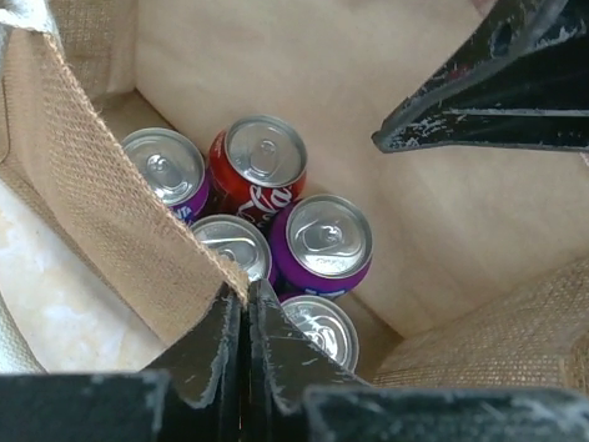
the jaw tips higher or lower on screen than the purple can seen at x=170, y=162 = Lower
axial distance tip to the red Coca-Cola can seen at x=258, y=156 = 14.4 centimeters
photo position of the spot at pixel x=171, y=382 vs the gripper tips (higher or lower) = Lower
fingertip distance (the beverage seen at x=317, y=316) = 12.8 centimeters
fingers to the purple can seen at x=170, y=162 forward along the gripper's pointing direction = 13.5 centimeters
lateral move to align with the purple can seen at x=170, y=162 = Left 4.6 centimeters
